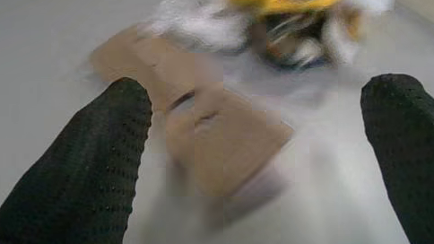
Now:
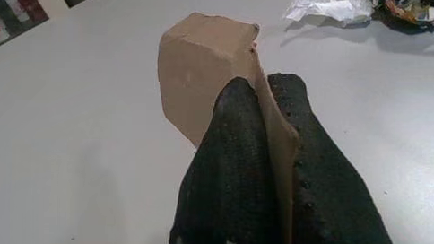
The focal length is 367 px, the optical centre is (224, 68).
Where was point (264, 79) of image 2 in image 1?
on the gripper
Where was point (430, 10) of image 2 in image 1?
[303, 44]
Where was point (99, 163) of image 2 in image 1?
out of view
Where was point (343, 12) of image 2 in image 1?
[213, 33]
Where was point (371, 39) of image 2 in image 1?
[238, 72]
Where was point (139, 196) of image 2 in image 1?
out of view
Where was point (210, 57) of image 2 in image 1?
out of view
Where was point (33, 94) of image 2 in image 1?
out of view
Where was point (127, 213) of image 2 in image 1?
out of view
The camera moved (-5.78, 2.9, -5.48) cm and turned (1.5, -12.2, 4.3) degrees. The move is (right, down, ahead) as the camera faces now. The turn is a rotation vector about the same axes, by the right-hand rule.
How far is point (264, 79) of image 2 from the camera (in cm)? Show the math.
Match in image 1: it moves with the camera, so can't triangulate
Estimated depth ≈ 9.2 cm
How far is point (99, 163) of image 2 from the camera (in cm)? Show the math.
Match in image 1: out of view, so can't triangulate
Estimated depth ≈ 27.1 cm
